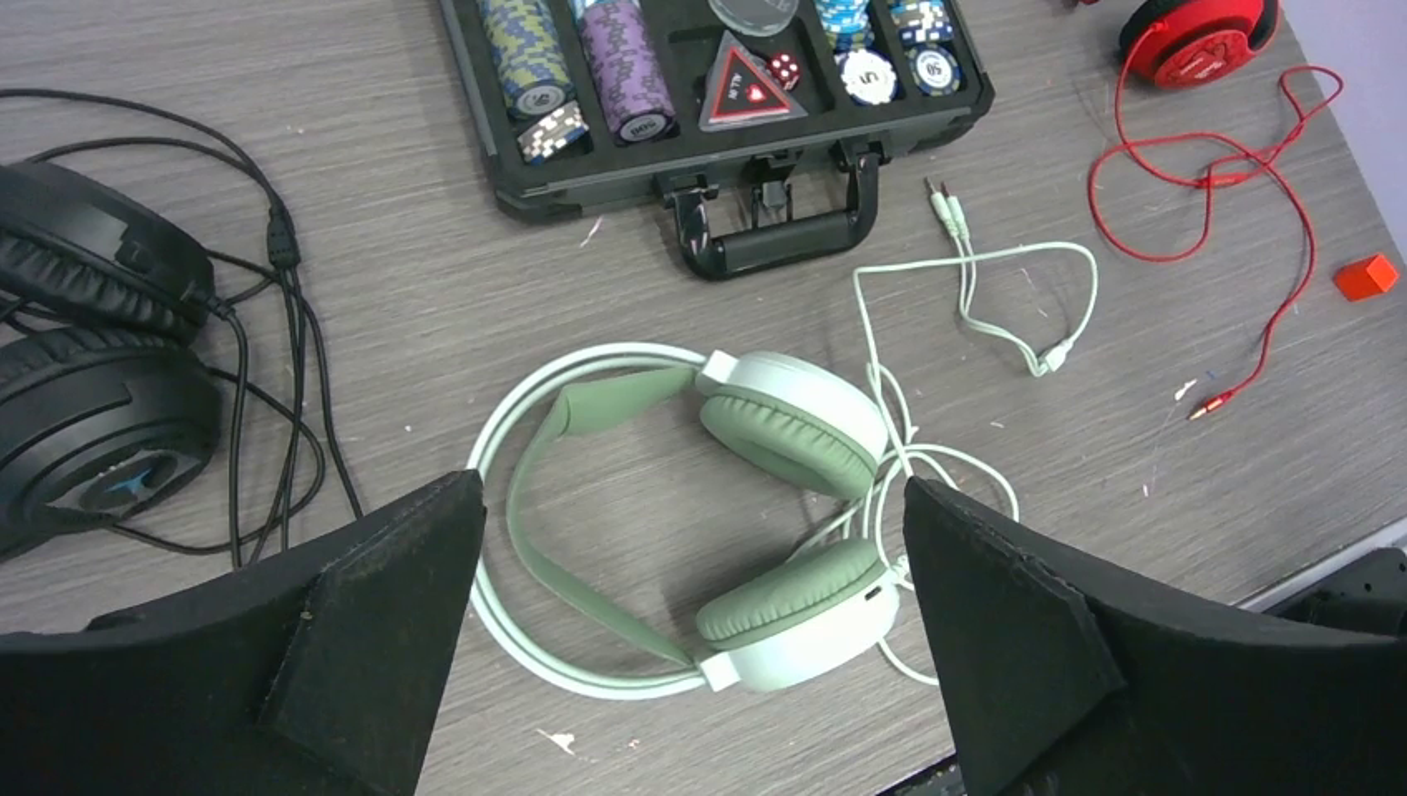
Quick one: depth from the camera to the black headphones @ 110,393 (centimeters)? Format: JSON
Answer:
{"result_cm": 28.5}
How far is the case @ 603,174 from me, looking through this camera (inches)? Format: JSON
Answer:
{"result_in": 15.7}
